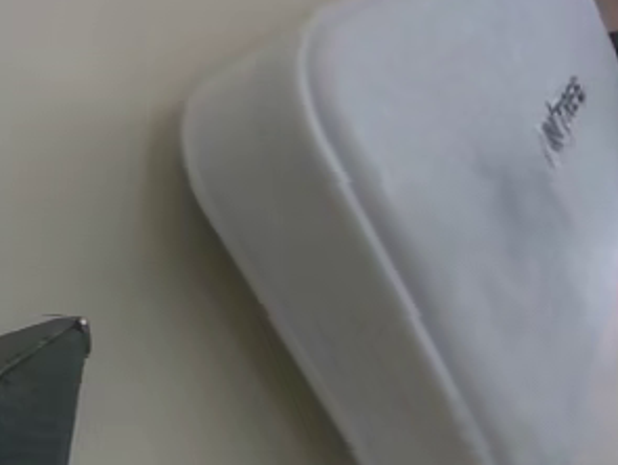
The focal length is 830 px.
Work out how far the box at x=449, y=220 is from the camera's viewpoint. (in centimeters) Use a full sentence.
The z-distance from the camera to the box at x=449, y=220 is 11.5cm.
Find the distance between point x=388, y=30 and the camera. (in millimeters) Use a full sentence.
From where the picture was taken, point x=388, y=30 is about 119mm away.
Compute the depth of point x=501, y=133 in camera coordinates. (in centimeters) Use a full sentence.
The range from the camera to point x=501, y=133 is 14.5cm.
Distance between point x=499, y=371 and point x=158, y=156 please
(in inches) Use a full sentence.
The vector from point x=499, y=371 to point x=158, y=156 has a length of 2.3in.
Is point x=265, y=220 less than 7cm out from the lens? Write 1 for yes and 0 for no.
0
